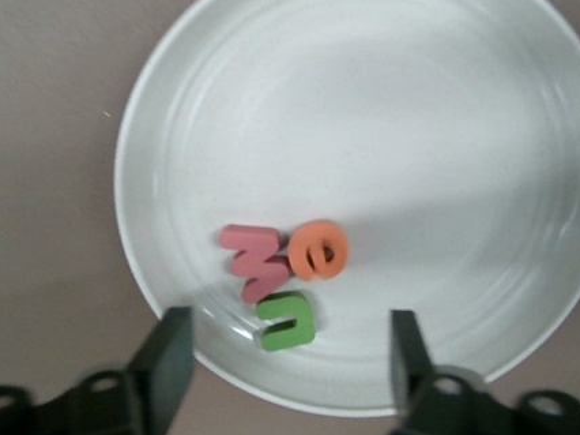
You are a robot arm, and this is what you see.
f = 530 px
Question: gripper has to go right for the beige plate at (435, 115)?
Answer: yes

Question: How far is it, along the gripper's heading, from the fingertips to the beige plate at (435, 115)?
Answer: 6.3 centimeters

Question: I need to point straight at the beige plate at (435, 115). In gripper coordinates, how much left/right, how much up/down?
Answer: right 5.6 centimeters, up 6.5 centimeters

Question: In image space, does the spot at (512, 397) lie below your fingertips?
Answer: yes

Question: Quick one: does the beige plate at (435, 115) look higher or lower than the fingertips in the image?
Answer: higher

